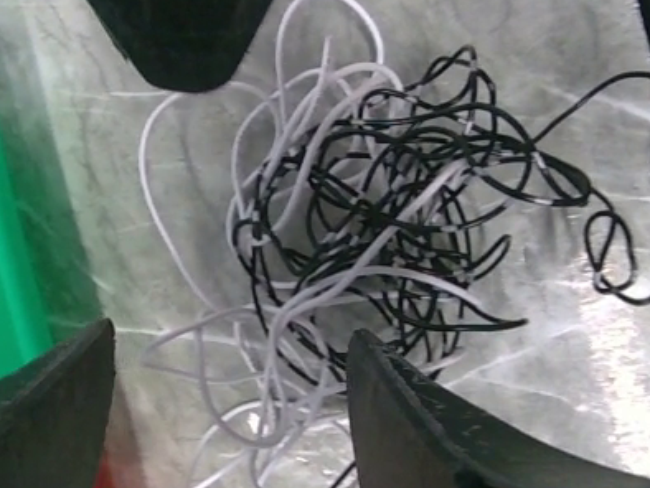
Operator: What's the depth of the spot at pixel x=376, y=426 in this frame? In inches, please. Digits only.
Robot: 4.5
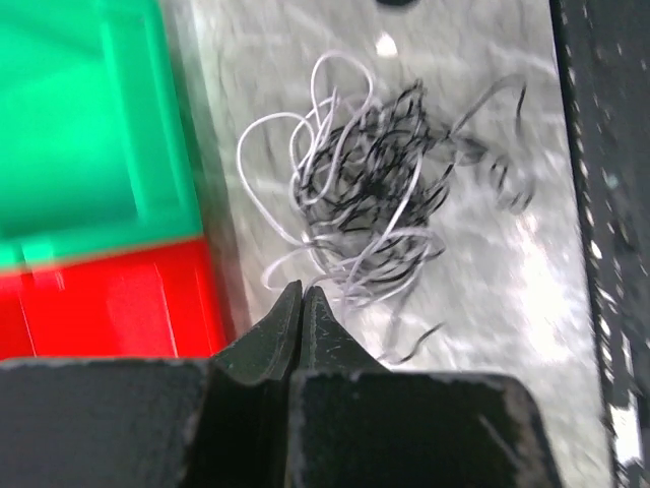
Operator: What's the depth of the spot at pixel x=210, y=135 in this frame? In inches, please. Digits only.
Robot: 8.8
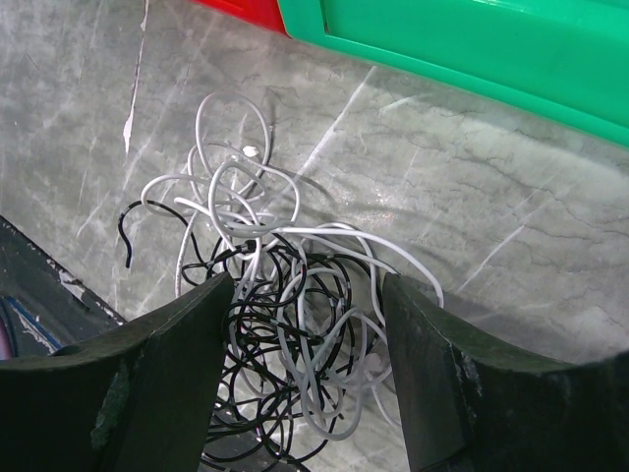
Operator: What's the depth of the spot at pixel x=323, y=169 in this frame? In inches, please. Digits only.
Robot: 6.2
